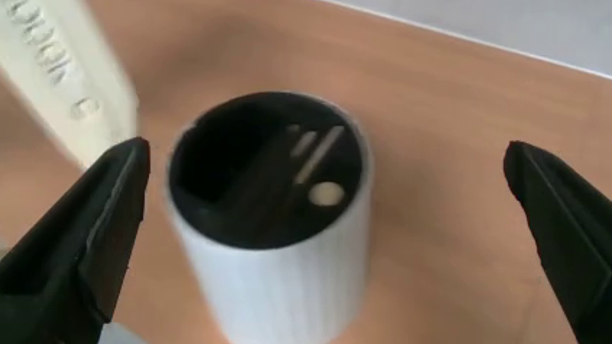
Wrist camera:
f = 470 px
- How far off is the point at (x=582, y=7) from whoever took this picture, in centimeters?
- Roughly 59.3 cm.
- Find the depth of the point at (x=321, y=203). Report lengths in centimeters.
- Roughly 32.1 cm.
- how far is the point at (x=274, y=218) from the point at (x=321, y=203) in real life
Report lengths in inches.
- Roughly 1.4 in.
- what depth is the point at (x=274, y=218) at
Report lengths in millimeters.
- Roughly 311 mm.
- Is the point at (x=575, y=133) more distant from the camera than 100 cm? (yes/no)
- No.
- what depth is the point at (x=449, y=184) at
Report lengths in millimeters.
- Roughly 537 mm.
